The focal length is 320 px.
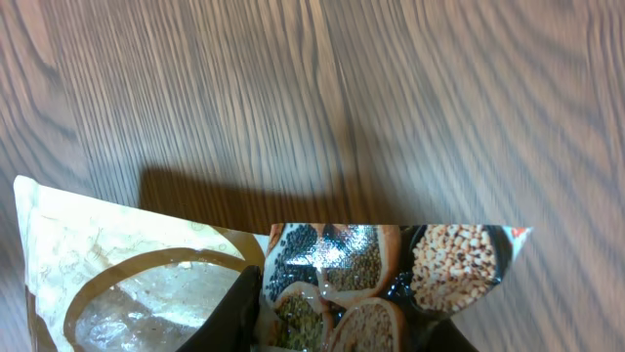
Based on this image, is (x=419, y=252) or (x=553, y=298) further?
(x=553, y=298)

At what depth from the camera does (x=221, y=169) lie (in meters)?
0.183

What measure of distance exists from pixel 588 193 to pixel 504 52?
8.5 cm

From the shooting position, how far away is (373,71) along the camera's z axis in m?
0.171

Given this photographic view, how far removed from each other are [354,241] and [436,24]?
14.5cm

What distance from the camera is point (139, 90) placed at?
18.6cm

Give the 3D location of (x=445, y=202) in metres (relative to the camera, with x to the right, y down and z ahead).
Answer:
(0.071, 0.014, 0.171)

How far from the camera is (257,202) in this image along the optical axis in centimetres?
18.2

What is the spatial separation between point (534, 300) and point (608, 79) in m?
0.120

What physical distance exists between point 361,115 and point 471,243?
0.391ft

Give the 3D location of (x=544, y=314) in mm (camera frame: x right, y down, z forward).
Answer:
(124, 74, 169)

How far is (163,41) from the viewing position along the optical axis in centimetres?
18.2

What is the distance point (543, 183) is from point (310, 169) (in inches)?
4.87

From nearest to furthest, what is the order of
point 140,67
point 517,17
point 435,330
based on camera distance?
point 435,330, point 517,17, point 140,67

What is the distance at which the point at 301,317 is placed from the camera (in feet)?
0.239

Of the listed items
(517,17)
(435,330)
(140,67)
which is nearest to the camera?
(435,330)

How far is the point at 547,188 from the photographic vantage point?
0.165 meters

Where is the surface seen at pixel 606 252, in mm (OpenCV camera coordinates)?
(153, 39, 164)

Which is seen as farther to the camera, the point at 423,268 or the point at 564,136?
the point at 564,136

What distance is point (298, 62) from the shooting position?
0.175m

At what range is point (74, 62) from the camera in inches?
7.45

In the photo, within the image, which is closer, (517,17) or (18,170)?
(517,17)
